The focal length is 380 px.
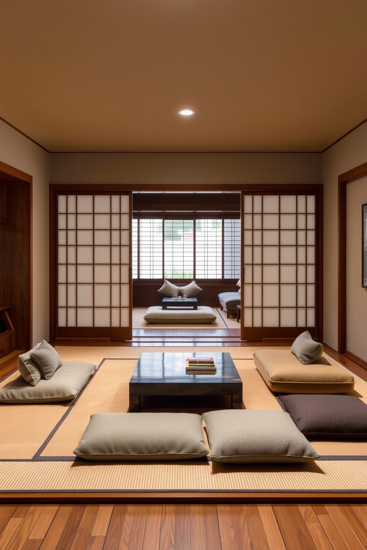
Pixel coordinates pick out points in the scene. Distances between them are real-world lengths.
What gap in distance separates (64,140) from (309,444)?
4.64 m

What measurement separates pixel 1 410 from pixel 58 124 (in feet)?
10.5

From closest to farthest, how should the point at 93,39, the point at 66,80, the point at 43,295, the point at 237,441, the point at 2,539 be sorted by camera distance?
the point at 2,539 < the point at 237,441 < the point at 93,39 < the point at 66,80 < the point at 43,295

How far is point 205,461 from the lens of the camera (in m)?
2.34

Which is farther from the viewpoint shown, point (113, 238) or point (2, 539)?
point (113, 238)

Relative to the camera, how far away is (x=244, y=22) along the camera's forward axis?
2502mm

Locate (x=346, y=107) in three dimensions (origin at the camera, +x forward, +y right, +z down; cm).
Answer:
(389, 168, -174)

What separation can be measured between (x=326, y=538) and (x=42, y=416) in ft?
7.23

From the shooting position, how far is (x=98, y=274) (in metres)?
5.92

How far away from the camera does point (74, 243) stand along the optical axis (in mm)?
5879

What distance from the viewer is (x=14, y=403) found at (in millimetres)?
3254

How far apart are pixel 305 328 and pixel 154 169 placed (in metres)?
3.36

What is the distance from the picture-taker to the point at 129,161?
5633 millimetres

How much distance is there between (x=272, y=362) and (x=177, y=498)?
201 centimetres

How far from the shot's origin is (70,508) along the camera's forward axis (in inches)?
76.9

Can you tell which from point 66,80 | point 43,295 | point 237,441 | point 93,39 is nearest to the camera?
point 237,441

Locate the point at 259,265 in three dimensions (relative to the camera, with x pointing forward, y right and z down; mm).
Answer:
(5902, 1190, -142)

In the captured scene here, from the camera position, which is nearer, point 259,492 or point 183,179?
point 259,492

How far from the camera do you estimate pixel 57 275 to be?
19.0ft

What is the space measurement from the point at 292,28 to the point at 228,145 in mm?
2756

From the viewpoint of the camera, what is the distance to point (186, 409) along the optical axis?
313 centimetres

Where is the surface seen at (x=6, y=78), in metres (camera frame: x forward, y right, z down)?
(3.28, -1.54, -1.71)
